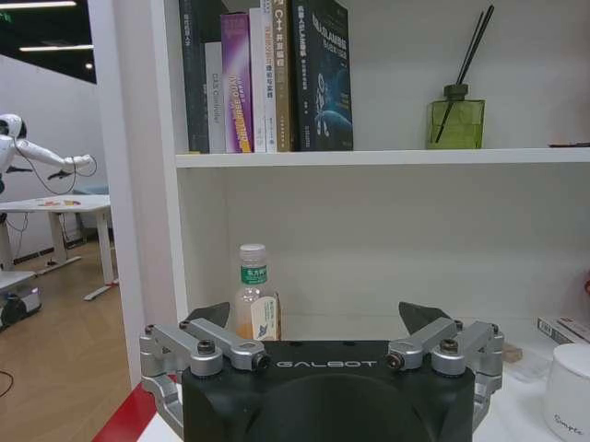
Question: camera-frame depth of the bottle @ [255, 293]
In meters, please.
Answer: Looks like 0.557 metres.

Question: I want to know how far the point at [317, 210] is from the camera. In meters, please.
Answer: Close to 0.747 metres.

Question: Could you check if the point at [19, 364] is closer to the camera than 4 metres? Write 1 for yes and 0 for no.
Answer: 1

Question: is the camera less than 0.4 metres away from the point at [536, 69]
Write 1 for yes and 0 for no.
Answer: 0

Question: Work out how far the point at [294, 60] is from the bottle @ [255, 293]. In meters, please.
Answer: Best guess: 0.349 metres.

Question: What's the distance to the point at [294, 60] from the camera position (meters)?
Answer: 0.516 metres.

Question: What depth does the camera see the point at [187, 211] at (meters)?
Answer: Estimated at 0.548 metres.

